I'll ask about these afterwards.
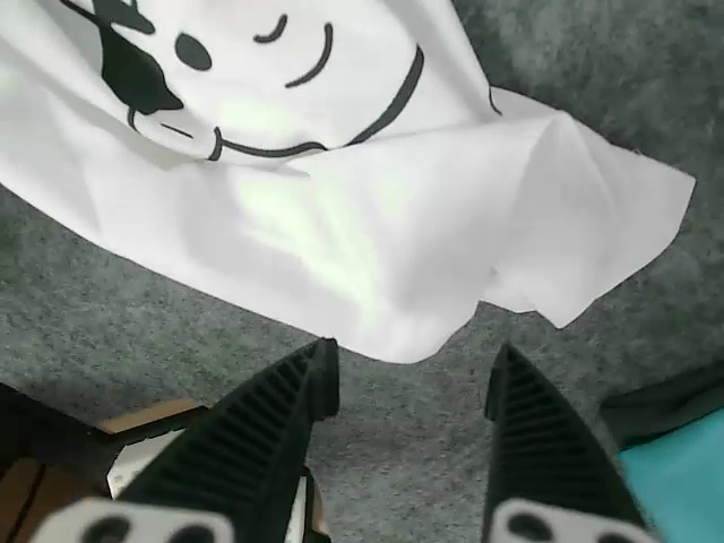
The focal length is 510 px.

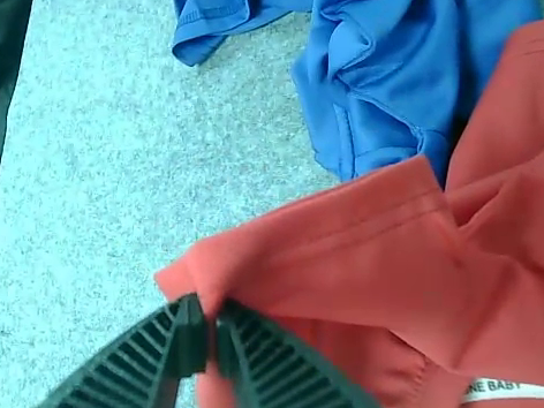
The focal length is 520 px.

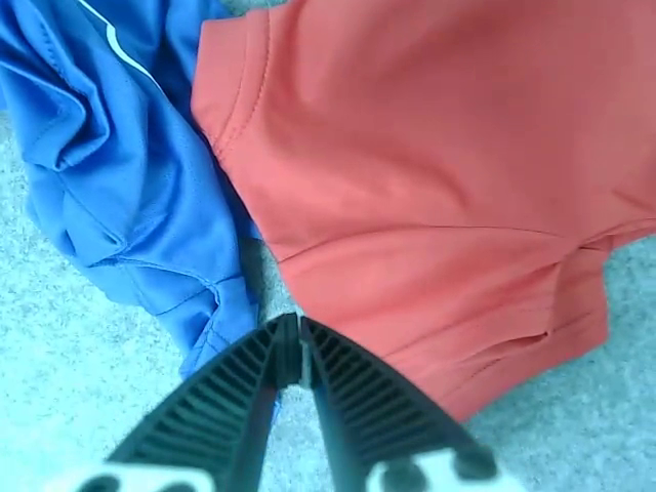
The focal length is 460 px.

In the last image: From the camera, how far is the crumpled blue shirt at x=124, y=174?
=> The crumpled blue shirt at x=124, y=174 sits about 16.4 centimeters away.
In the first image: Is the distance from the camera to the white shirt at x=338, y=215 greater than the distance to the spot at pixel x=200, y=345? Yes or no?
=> no
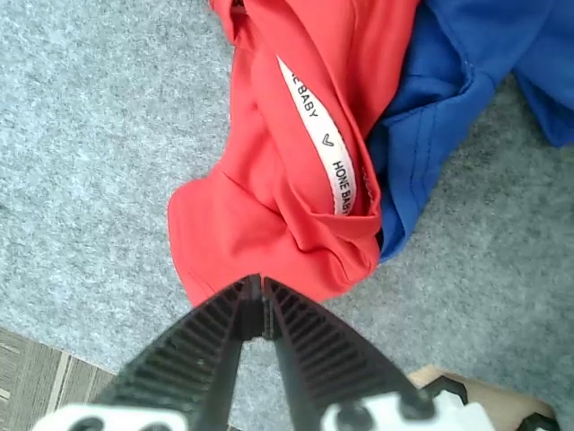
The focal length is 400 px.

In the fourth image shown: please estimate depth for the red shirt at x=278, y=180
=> Close to 16.4 centimeters.
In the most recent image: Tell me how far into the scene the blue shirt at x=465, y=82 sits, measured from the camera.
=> It's about 15.9 centimeters away.
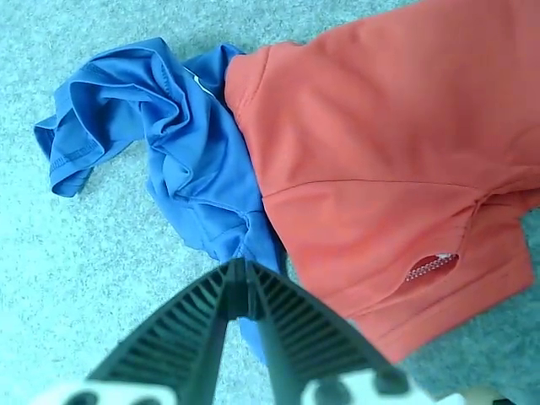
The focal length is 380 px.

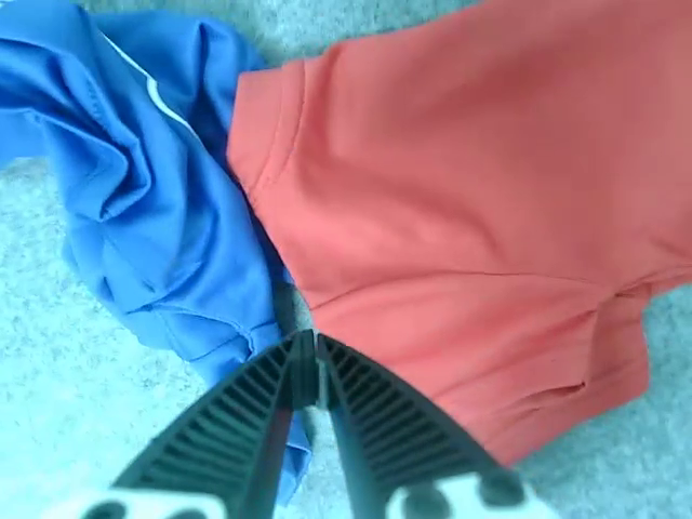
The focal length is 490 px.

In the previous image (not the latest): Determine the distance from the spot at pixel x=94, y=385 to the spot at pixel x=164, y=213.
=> 21.0 centimeters or so.
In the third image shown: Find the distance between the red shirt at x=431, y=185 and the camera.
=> Estimated at 20.4 centimeters.
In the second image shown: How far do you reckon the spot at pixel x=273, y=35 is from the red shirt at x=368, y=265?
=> Close to 24.3 centimeters.
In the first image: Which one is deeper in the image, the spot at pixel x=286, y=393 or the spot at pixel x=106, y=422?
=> That would be the spot at pixel x=106, y=422.
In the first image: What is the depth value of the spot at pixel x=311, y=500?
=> Looks like 28.2 centimeters.
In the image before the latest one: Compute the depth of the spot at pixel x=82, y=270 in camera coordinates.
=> Roughly 33.7 centimeters.
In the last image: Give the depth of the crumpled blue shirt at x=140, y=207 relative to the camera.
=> It's about 17.6 centimeters away.
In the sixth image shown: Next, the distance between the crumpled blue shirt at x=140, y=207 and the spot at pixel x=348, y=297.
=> Just about 9.2 centimeters.
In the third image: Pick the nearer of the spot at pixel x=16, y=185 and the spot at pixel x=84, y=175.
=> The nearer one is the spot at pixel x=84, y=175.
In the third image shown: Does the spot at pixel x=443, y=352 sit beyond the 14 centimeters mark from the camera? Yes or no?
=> yes
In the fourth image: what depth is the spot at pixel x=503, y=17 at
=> It's roughly 15.1 centimeters from the lens.
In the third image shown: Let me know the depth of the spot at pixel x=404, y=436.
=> 8.5 centimeters, roughly.
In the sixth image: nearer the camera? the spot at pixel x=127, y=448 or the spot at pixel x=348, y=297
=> That would be the spot at pixel x=348, y=297.
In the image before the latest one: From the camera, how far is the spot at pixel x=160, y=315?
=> It's roughly 10.0 centimeters from the lens.
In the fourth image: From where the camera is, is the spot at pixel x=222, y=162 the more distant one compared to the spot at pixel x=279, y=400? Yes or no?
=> no
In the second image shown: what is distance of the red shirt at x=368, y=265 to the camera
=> The camera is 13.7 centimeters from the red shirt at x=368, y=265.
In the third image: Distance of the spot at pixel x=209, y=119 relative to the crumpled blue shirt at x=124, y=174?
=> I'd say 4.0 centimeters.
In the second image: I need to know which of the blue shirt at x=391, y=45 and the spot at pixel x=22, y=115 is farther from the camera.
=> The spot at pixel x=22, y=115 is farther.
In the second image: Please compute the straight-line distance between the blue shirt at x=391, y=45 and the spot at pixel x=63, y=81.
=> About 31.2 centimeters.
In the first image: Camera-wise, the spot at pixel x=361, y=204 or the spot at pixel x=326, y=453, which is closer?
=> Should be the spot at pixel x=361, y=204.
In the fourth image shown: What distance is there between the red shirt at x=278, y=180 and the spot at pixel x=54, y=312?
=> Roughly 18.6 centimeters in a straight line.
